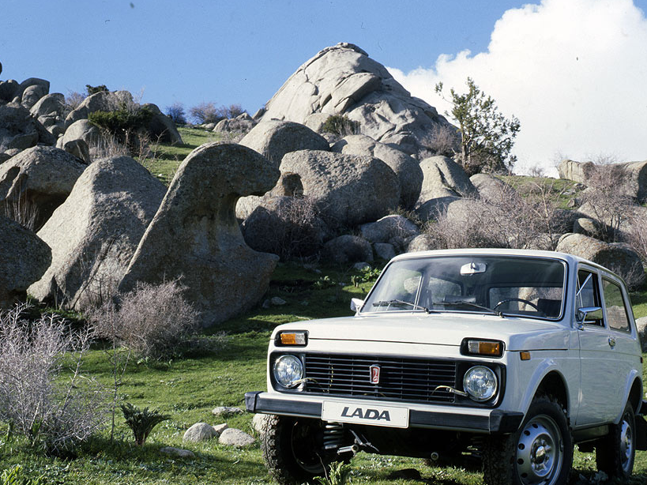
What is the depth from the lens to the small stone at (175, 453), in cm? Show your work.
Edge pixels: (160, 449), (195, 455)
Real span parallel to the image plane ≈ 39.6 cm
Apparent span = √((195 − 160)² + (455 − 449)²) = 36 px
Focal length ≈ 750 px
Depth = focal length × real span / apparent span = 750 × 39.6 / 36 = 825.0 cm
